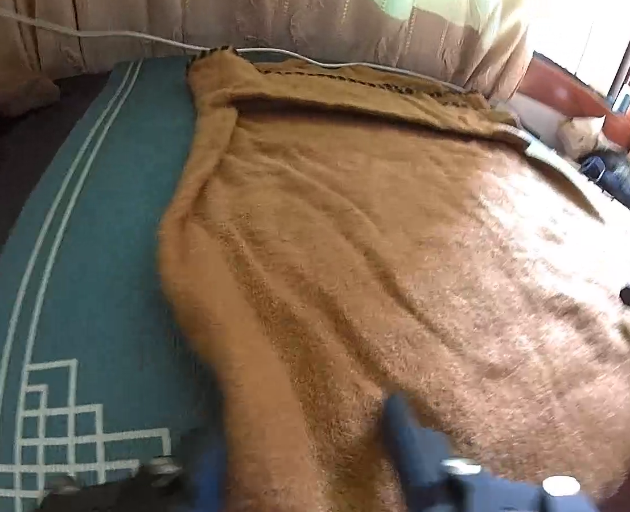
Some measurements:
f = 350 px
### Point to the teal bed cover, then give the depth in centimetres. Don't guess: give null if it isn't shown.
(97, 250), 16.9 cm

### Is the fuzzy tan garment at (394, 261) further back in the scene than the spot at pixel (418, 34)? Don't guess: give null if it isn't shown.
no

